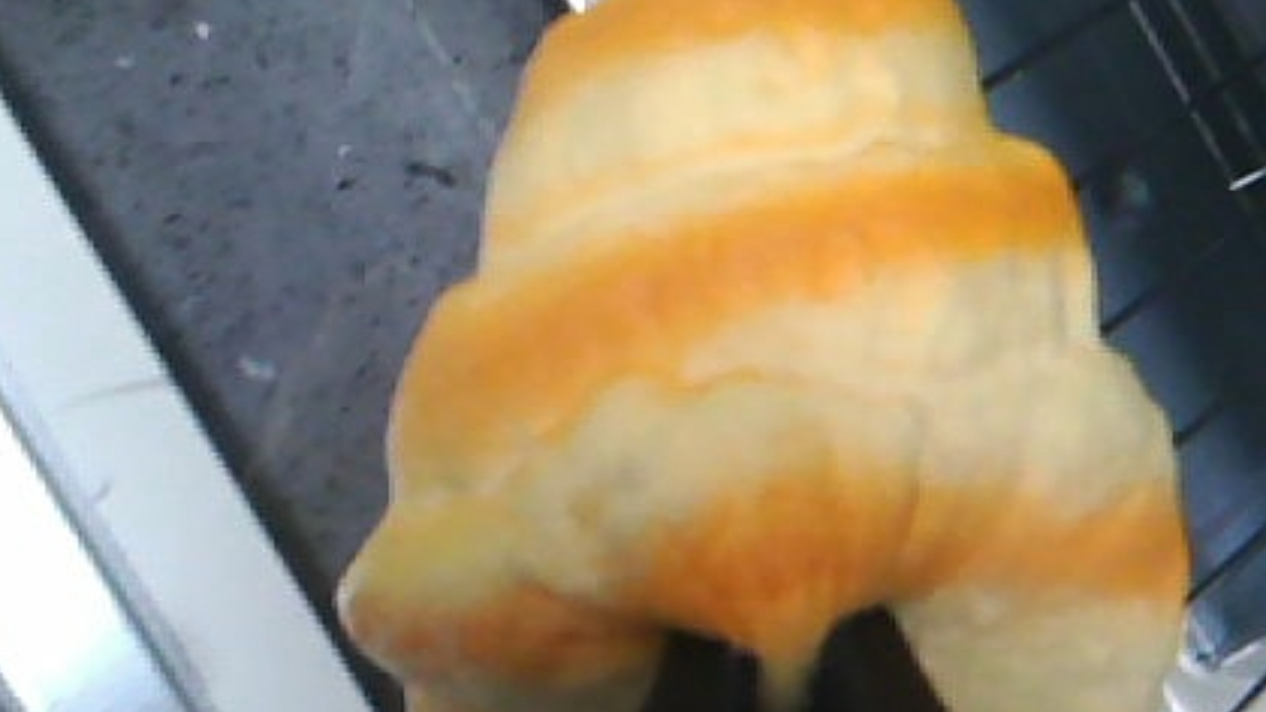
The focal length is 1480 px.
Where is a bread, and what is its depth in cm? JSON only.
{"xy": [767, 375], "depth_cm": 11.5}
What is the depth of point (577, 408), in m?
0.117
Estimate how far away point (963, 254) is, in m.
0.124
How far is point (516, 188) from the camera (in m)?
0.131
